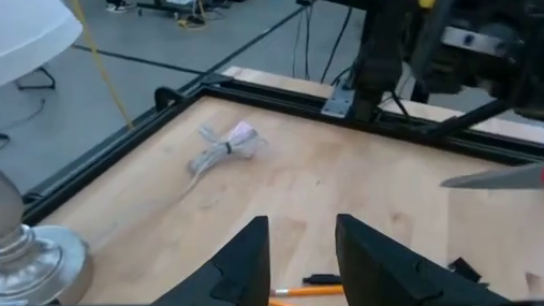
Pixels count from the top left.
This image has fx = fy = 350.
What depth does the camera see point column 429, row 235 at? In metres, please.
That's 0.483 metres.
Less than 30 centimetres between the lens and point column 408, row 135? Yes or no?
No.
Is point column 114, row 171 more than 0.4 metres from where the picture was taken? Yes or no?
Yes.
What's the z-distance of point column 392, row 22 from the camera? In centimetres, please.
About 57.3 centimetres from the camera.
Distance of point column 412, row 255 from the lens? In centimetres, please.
I'd say 7.6 centimetres.
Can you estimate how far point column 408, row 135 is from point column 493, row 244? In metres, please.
About 0.256 metres apart.
